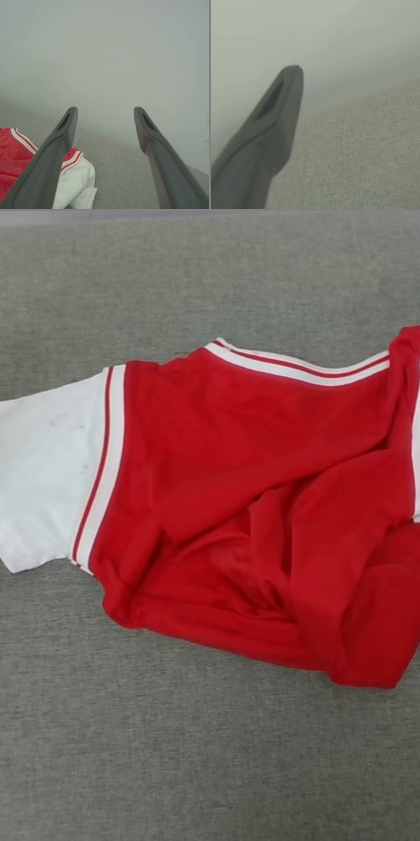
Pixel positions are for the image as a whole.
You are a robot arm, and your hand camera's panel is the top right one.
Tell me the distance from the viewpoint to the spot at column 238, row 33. about 468 mm
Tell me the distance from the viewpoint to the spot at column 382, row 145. about 286 mm
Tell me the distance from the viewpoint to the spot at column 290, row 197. about 293 mm
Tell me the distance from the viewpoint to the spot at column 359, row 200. about 261 mm
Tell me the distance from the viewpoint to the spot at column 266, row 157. about 84 mm
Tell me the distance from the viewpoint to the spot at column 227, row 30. about 464 mm
